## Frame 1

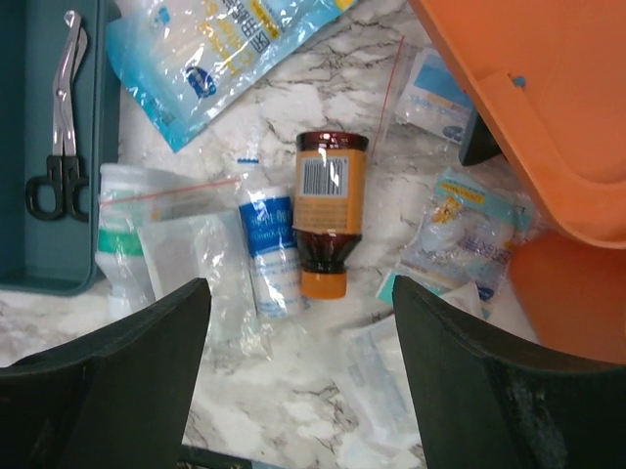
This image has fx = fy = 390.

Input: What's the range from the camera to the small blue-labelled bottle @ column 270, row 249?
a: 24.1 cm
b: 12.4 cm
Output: a: 24.1 cm
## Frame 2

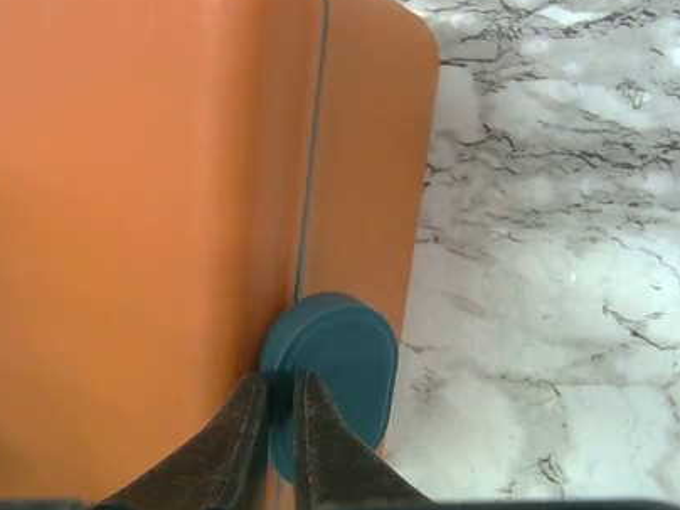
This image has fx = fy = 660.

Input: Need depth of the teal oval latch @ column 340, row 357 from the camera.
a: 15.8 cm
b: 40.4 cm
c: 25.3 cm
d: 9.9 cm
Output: a: 15.8 cm
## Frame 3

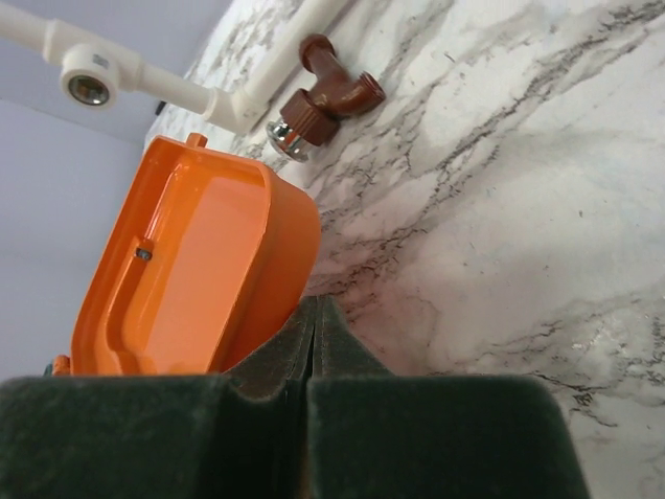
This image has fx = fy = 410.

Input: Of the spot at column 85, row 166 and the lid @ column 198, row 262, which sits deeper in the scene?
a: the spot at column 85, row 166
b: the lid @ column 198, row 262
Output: a: the spot at column 85, row 166
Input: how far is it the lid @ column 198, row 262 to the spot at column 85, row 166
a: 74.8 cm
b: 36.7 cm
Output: a: 74.8 cm
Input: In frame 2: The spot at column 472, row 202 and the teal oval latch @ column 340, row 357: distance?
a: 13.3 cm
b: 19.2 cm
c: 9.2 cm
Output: a: 13.3 cm
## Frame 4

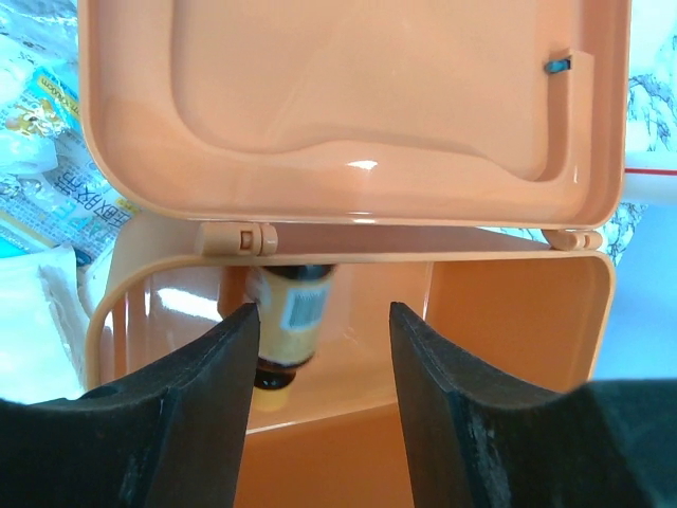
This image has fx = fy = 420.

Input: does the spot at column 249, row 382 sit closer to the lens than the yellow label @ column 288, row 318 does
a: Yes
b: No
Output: a: Yes
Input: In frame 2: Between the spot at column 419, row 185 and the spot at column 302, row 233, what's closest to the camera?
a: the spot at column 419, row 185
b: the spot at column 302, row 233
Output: b: the spot at column 302, row 233
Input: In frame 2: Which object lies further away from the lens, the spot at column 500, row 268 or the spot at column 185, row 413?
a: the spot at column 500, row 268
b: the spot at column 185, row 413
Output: a: the spot at column 500, row 268
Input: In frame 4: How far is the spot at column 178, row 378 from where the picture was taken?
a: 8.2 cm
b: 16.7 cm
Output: a: 8.2 cm
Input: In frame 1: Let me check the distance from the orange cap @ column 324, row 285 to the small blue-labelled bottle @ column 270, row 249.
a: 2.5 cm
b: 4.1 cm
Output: b: 4.1 cm
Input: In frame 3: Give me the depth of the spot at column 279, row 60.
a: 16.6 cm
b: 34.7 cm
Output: b: 34.7 cm
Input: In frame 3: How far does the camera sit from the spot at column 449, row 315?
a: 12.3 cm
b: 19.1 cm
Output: b: 19.1 cm
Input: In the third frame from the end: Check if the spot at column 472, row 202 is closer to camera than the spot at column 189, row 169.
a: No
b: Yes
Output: a: No
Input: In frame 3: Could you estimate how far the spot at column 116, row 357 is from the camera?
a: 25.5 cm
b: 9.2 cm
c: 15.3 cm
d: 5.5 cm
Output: a: 25.5 cm
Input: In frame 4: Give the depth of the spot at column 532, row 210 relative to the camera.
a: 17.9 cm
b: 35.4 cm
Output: a: 17.9 cm
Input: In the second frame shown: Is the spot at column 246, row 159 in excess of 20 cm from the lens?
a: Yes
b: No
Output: b: No
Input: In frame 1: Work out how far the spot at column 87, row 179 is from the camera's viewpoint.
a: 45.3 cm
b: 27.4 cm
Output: b: 27.4 cm
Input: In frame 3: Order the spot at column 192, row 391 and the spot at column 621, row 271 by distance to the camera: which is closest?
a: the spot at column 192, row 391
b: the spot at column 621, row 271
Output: a: the spot at column 192, row 391
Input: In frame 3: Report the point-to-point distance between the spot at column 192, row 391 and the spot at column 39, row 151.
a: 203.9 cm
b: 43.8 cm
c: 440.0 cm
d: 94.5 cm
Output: d: 94.5 cm
